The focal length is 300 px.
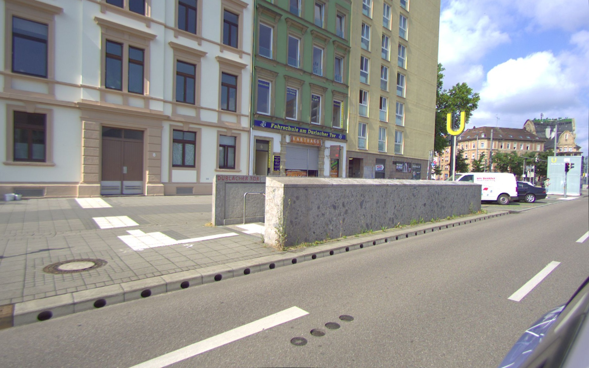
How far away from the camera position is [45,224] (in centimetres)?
775

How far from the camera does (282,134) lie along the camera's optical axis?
20.2 meters

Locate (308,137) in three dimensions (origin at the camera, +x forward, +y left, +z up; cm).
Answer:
(2149, -124, 290)

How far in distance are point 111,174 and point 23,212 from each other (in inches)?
198

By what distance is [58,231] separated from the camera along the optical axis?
281 inches

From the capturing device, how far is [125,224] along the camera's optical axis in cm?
823

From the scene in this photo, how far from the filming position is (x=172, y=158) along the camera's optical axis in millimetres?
15905

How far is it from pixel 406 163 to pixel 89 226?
28441 mm

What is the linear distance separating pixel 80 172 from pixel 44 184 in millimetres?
1293

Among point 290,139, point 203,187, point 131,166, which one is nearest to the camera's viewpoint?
point 203,187

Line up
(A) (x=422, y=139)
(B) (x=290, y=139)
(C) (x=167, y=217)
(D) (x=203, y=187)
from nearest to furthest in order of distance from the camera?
1. (D) (x=203, y=187)
2. (C) (x=167, y=217)
3. (B) (x=290, y=139)
4. (A) (x=422, y=139)

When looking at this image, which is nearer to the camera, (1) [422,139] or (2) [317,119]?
(2) [317,119]

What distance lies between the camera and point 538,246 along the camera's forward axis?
7.11 m

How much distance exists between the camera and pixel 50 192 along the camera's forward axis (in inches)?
489

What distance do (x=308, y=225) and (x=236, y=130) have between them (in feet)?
41.5

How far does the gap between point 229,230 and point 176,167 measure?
9.66 m

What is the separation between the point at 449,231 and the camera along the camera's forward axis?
899cm

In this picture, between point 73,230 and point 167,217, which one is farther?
point 167,217

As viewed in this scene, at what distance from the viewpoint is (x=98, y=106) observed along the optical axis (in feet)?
43.1

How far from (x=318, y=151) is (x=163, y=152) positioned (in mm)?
11141

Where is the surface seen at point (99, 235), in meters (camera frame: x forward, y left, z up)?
(6.69, 4.20, -1.17)

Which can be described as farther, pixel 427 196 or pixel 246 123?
pixel 246 123

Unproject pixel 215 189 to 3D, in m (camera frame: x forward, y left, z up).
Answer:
(7.95, 1.96, -0.23)
